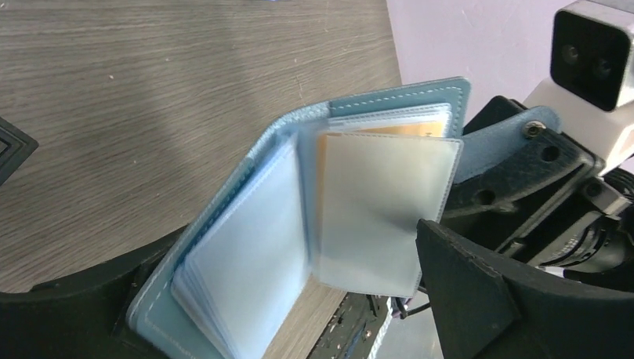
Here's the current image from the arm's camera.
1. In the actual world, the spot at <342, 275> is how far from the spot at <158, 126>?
0.161 m
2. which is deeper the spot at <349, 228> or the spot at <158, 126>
The spot at <158, 126>
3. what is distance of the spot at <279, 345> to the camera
0.320 m
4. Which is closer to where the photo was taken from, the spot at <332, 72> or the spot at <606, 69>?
The spot at <606, 69>
